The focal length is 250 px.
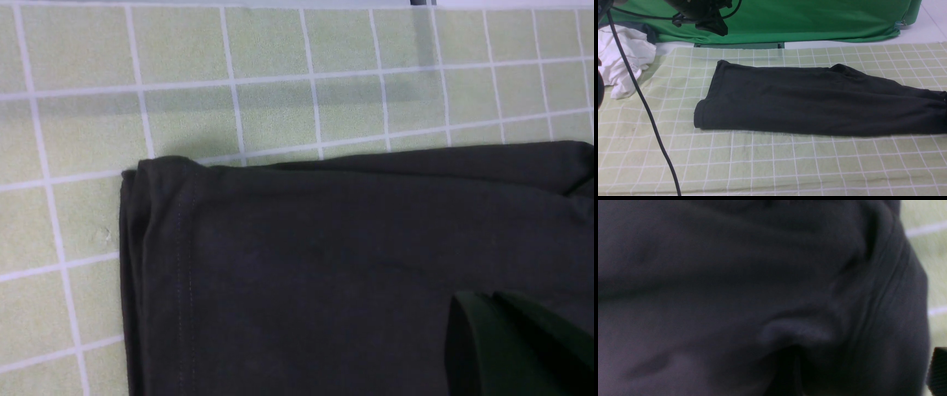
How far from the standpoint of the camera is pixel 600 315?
118 mm

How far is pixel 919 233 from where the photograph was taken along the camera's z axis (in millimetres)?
100

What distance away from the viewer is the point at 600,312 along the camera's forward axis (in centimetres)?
11.8

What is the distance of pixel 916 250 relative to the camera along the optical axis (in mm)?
102

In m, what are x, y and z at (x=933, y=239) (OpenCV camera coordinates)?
(0.063, -0.026, 0.100)

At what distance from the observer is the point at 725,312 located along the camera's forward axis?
0.12m

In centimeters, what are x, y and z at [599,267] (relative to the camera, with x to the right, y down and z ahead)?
(-7.9, -1.6, 11.0)

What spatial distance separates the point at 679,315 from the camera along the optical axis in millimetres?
120

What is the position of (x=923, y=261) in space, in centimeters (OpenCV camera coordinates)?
(6.1, -1.7, 10.4)

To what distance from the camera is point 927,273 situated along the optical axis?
106 millimetres

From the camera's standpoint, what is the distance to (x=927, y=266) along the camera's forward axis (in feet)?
0.34

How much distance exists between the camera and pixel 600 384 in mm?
124
